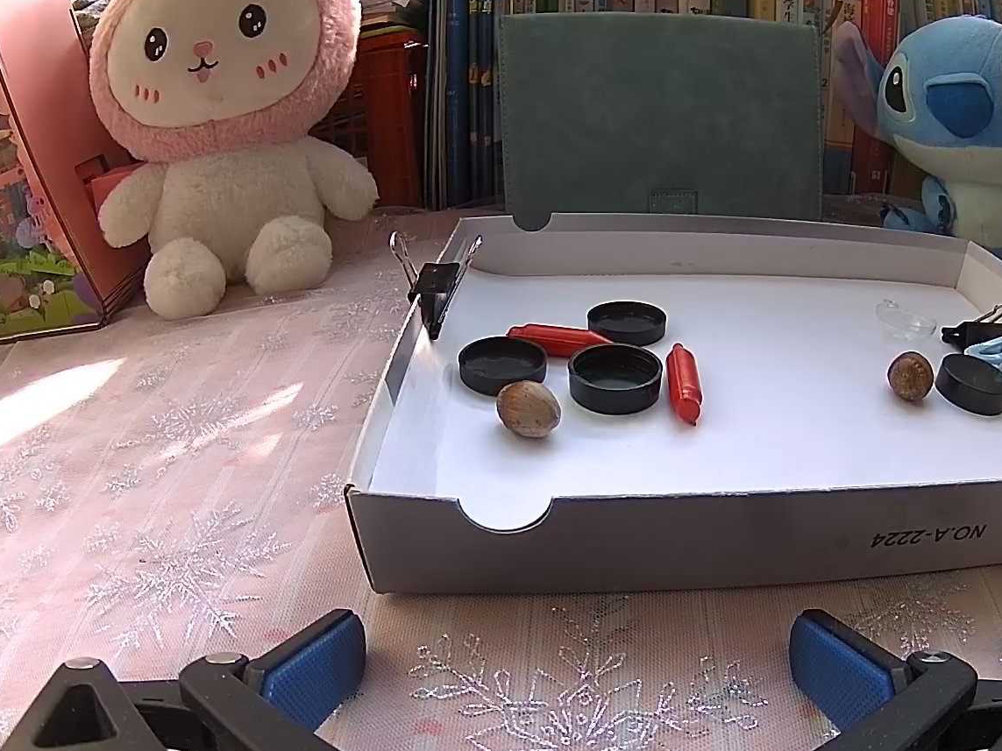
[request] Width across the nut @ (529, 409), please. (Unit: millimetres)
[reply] 21 millimetres
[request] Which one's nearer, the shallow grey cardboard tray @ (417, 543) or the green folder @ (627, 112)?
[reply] The shallow grey cardboard tray
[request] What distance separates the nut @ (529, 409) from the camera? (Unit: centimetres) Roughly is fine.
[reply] 21 centimetres
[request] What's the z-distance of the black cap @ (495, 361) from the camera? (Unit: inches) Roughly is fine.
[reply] 10 inches
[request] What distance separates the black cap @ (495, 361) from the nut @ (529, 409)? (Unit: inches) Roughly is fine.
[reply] 2 inches
